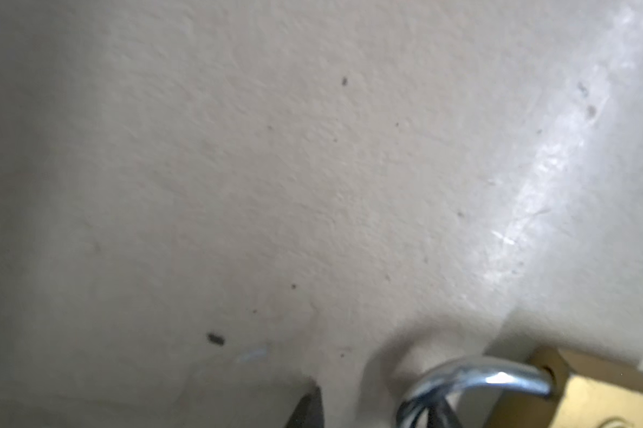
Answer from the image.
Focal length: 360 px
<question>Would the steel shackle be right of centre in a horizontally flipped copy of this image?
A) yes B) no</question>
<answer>B</answer>
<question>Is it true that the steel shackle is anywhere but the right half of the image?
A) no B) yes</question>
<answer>A</answer>
